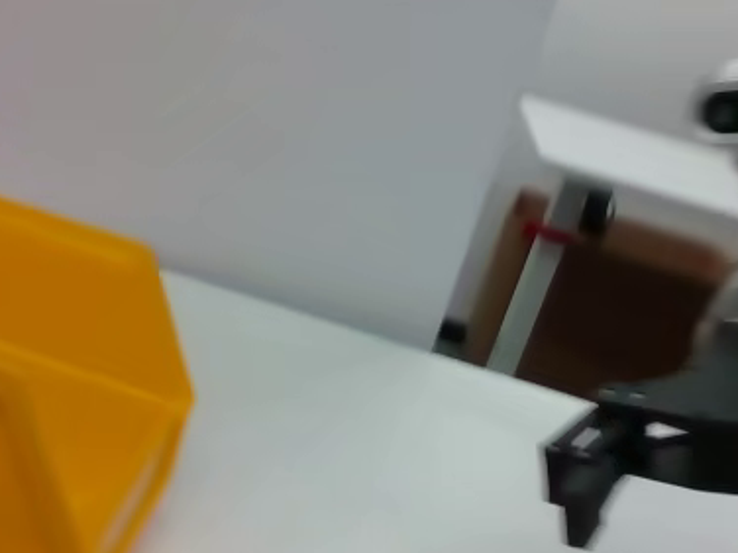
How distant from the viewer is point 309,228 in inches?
31.26

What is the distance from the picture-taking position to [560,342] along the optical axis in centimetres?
240.3

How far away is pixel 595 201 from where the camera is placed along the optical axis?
216.8 cm

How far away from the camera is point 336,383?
2.293 ft

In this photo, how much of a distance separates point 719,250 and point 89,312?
2.389m

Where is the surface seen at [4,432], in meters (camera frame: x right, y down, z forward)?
(-0.111, 0.048, 0.357)

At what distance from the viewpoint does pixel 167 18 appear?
74.7cm

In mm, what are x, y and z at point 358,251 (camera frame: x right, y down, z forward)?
(-7, -16, 800)

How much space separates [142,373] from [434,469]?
0.679 ft

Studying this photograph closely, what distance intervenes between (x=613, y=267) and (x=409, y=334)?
159.8 cm

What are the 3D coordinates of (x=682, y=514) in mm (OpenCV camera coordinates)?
(172, 133, 679)

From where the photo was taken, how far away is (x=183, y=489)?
0.541m

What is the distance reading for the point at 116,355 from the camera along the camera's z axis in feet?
1.590

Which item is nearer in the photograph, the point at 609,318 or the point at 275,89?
the point at 275,89

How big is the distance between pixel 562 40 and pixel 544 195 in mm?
333

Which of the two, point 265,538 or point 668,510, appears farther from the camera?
point 668,510

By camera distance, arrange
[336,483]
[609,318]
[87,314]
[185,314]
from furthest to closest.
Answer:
[609,318] → [185,314] → [336,483] → [87,314]

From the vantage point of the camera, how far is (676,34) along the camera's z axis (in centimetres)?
256.8

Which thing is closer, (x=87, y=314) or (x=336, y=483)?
(x=87, y=314)

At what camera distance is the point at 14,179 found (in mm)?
788

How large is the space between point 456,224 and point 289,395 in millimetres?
191

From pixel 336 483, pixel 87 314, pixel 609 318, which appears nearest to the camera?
pixel 87 314

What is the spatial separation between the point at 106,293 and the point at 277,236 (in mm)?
324
